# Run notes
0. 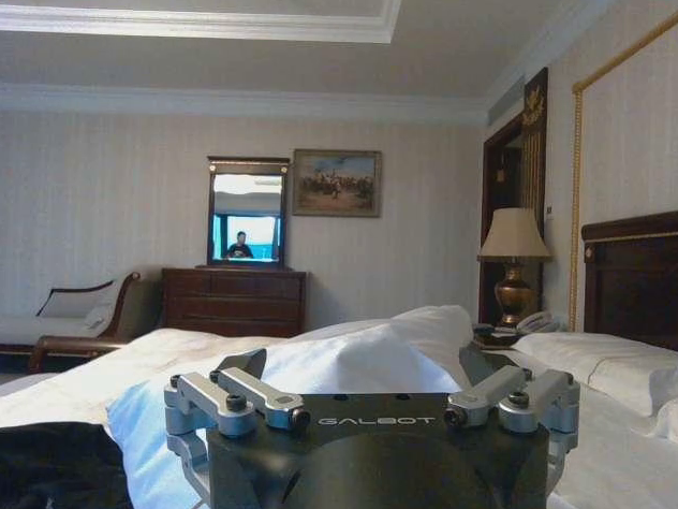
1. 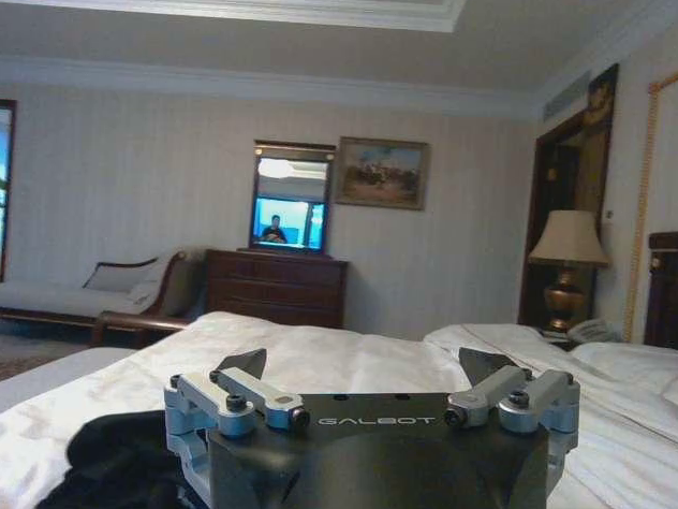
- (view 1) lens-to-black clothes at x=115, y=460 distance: 2 ft
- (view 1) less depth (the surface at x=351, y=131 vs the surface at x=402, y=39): The surface at x=402, y=39
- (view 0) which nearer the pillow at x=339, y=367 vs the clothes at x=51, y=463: The pillow
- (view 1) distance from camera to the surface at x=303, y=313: 11 ft
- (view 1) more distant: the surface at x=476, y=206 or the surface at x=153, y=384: The surface at x=476, y=206
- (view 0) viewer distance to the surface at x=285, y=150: 13 ft
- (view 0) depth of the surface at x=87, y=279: 13 ft
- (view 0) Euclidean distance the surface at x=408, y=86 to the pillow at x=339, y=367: 12 ft
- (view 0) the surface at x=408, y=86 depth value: 12 ft
